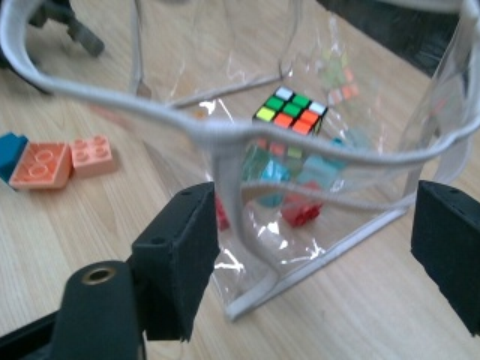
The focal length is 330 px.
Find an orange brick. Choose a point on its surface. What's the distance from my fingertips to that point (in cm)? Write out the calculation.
Where the fingertips would meet: at (313, 199), depth ≈ 11.2 cm
Orange brick: at (92, 158), depth ≈ 29.3 cm
Forward = object depth − fingertip depth = 29.3 − 11.2 = 18.1 cm
Right of the fingertips ≈ -18.5 cm
Down from the fingertips ≈ -2.6 cm
Distance = √(forward² + right² + down²) = √(18.1² + (-18.5)² + (-2.6)²) = 26.0 cm
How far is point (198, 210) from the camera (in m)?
0.080
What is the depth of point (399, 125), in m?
0.422
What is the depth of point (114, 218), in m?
0.282
